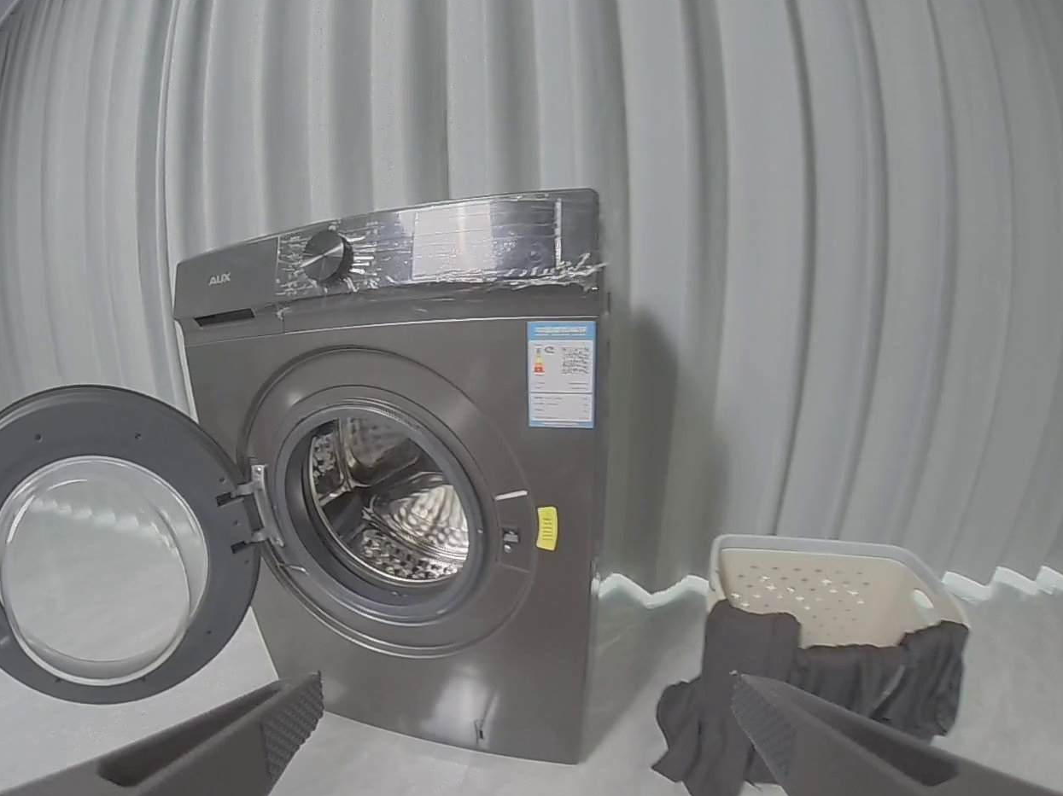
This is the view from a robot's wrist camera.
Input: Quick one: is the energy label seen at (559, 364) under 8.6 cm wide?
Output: yes
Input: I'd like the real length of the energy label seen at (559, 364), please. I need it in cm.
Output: 10.9
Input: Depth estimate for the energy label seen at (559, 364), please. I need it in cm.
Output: 44.7
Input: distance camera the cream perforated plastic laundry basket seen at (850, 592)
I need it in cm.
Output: 67.3
